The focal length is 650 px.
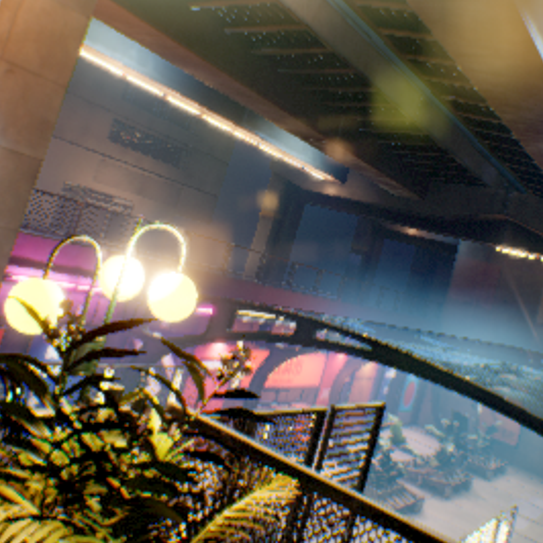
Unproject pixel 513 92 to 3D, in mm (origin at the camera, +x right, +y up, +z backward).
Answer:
(5935, 4428, -15244)

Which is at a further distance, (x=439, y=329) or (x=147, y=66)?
(x=439, y=329)

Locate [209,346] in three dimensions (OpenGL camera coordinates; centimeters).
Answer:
(-230, -261, -2574)

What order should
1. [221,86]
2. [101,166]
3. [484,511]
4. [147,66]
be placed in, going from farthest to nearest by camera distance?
1. [101,166]
2. [484,511]
3. [147,66]
4. [221,86]

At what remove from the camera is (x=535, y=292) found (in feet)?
142

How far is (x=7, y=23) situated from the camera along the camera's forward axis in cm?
1165

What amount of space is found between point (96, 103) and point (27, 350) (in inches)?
1109

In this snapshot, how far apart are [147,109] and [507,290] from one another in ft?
94.5

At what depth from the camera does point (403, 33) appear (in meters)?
17.2

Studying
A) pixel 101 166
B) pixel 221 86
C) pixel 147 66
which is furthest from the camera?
pixel 101 166

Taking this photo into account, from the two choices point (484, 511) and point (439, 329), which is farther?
point (439, 329)

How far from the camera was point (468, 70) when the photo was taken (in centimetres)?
1462

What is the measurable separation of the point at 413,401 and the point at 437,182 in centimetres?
1572

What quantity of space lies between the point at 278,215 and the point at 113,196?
12.3 m

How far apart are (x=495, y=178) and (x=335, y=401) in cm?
1519

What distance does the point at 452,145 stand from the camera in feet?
98.3

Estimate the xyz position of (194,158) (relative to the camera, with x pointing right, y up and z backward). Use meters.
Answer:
(-6.07, 9.48, -52.20)

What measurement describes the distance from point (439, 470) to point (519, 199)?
1440 centimetres

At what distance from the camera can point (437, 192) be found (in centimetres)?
3701

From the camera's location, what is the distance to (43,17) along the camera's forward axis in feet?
39.9

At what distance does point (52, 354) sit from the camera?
1989cm

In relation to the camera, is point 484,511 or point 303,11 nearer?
point 303,11

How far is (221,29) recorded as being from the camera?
20.8m
